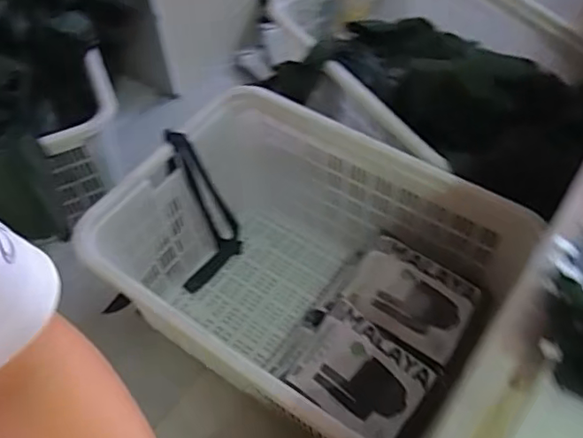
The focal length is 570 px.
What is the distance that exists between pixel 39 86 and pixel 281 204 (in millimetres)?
683

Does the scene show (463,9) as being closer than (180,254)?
No

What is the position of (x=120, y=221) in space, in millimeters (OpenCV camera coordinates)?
(-370, 6, 1215)

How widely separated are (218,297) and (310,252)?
272 millimetres

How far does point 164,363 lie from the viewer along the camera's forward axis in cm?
131.4

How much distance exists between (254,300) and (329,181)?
14.26 inches

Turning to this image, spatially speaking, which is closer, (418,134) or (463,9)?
(418,134)

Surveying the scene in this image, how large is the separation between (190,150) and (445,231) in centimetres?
60.9

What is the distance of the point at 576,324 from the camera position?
479 millimetres

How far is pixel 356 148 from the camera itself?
1273 millimetres

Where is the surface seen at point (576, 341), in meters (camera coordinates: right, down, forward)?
(0.241, 0.104, 0.483)

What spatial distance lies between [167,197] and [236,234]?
0.30m

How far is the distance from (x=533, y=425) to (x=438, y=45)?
1.27m

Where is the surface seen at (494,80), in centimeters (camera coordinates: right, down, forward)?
(42.1, -28.8, 120.1)

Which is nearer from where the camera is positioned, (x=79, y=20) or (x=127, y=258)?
(x=127, y=258)

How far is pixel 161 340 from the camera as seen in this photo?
1.34 metres

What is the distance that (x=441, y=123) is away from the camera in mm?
1271

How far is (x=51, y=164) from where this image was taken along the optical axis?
135.8 cm

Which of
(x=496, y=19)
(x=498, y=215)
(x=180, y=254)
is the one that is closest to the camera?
(x=498, y=215)

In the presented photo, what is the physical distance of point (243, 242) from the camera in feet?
5.13

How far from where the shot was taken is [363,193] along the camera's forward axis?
1349mm

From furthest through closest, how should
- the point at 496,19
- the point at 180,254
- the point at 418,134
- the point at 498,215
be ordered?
the point at 496,19, the point at 180,254, the point at 418,134, the point at 498,215

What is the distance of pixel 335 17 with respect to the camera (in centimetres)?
176.9
